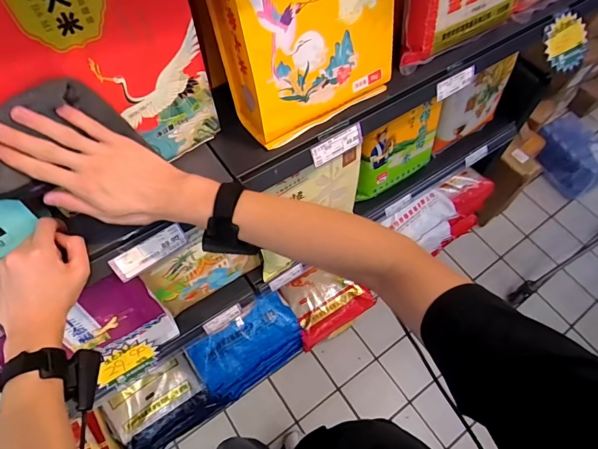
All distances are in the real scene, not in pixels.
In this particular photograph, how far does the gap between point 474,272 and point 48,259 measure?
2.071 m

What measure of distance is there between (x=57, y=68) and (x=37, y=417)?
32.8 centimetres

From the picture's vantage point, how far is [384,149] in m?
0.957

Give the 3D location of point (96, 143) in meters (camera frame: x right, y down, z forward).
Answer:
(-0.223, -0.089, 0.425)

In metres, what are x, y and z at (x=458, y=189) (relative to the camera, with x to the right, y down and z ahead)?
(0.590, -0.131, 1.432)

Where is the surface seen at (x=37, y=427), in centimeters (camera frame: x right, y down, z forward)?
(-22.7, 17.7, 33.7)

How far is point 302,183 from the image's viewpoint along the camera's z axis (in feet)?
2.478

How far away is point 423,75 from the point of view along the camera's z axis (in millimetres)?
682

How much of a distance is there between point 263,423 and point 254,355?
0.686m

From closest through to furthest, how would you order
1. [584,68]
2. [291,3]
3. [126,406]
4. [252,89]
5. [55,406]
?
[55,406] < [291,3] < [252,89] < [126,406] < [584,68]

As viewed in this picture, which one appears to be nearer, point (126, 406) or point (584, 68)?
point (126, 406)

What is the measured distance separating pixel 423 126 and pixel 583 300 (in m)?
1.571

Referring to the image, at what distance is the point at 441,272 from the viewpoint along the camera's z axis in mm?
373

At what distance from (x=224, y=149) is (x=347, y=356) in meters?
1.294

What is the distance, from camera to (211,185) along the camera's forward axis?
1.418 feet

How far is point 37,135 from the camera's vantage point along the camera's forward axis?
1.288ft

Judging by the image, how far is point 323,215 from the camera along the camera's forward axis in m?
0.412

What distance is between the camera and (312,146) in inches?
23.87

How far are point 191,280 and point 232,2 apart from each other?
0.573 meters

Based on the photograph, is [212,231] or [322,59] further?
[322,59]

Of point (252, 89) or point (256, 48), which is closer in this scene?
point (256, 48)

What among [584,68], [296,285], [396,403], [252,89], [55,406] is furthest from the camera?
[584,68]

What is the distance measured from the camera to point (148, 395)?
1.041 meters
